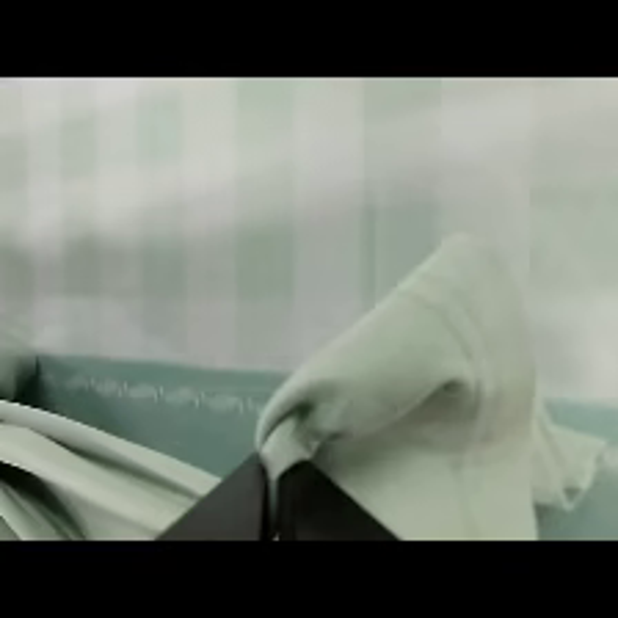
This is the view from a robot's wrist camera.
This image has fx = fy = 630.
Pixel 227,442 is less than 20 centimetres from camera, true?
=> no
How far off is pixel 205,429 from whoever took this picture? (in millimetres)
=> 382
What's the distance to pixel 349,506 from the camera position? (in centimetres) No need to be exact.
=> 15
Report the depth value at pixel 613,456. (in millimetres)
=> 253
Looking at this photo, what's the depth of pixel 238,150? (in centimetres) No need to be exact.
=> 36
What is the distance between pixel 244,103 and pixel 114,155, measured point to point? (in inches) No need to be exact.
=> 4
